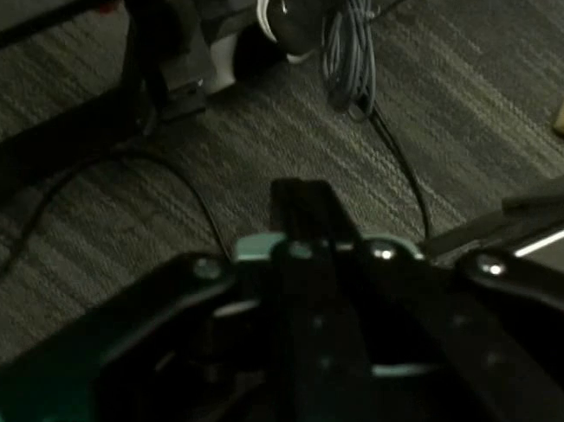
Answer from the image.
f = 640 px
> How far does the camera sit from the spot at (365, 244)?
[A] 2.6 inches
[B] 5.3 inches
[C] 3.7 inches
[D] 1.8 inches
B
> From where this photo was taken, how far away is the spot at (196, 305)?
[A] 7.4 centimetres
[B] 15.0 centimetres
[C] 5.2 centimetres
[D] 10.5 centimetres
D
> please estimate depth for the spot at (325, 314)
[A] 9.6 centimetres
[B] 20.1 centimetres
A
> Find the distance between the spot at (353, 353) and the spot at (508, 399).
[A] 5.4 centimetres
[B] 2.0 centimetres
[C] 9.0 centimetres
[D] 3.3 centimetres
B
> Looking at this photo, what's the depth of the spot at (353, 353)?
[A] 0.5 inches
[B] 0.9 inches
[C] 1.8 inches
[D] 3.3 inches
D
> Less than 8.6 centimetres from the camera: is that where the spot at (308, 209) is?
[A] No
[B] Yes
A
